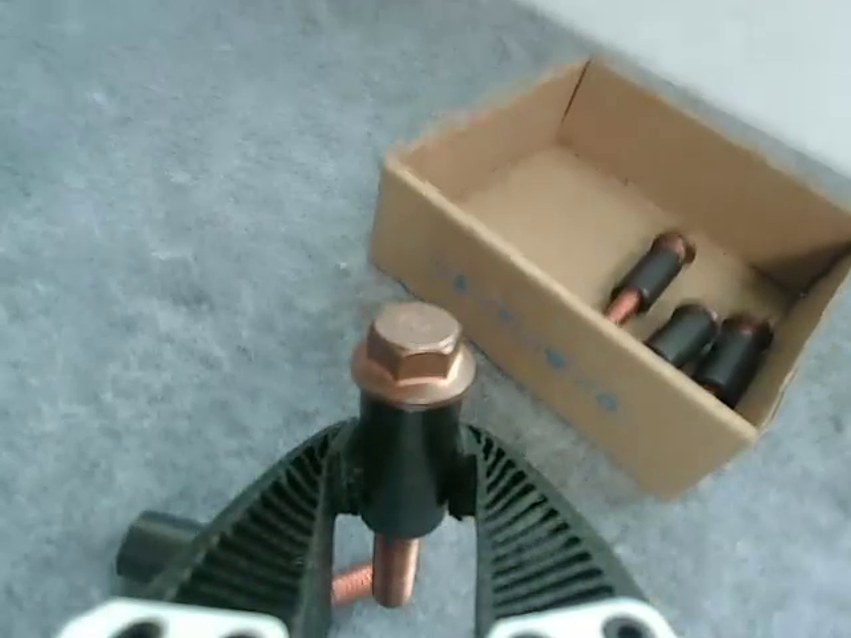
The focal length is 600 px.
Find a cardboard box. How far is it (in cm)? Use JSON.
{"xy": [515, 213], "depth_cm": 29.1}
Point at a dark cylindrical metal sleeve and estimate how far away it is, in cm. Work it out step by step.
Position in the image: (689, 331)
Edges: (669, 319), (702, 350)
Span in the image = sqrt((702 - 669)^2 + (350 - 319)^2) = 45 px
True span: about 1.8 cm
Distance from the camera = focal length * true span / span in the image = 600 * 1.8 / 45 = 24.0 cm
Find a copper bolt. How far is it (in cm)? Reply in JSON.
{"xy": [394, 557], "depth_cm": 12.4}
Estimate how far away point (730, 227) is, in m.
0.297
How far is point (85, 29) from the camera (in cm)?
31.5
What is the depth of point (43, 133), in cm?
26.1
